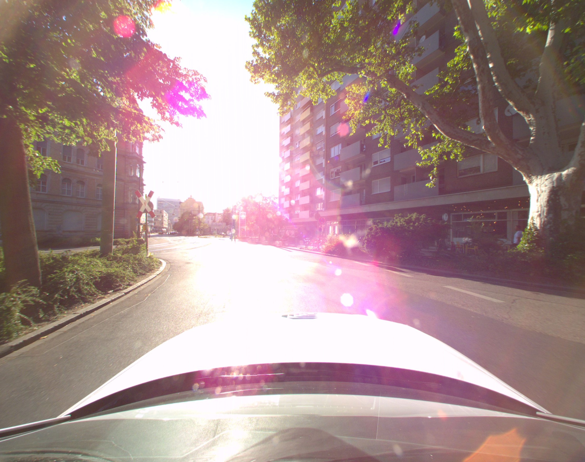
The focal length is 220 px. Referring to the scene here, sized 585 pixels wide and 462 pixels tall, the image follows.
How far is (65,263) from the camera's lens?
522 cm

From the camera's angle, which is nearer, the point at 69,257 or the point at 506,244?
the point at 69,257

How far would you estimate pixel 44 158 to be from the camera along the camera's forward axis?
495 centimetres

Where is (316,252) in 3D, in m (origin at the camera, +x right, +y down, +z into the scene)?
(1.57, 1.73, 16.96)

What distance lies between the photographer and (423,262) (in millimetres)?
9777

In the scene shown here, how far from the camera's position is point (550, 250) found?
663 centimetres

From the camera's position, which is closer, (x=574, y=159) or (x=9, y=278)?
(x=9, y=278)

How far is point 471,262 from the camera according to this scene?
27.6ft

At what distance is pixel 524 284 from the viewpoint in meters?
6.55

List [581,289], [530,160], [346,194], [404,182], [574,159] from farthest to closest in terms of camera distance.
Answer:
[346,194] > [404,182] > [530,160] > [574,159] > [581,289]

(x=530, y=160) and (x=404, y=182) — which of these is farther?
(x=404, y=182)

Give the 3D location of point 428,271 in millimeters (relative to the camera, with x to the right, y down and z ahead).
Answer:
(5428, 1714, 8977)

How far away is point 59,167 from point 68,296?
311cm

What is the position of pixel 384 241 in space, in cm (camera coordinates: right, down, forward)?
(470, 64, 1173)

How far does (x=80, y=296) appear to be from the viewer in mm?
4550

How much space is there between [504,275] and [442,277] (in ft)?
6.51

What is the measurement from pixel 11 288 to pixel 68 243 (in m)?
26.5

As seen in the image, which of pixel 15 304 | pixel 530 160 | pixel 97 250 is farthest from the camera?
pixel 97 250

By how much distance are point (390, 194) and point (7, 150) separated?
2162 cm

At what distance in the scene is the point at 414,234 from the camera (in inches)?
402

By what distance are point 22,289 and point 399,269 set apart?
10.4m

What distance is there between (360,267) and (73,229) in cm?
3690

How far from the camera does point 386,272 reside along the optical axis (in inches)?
329
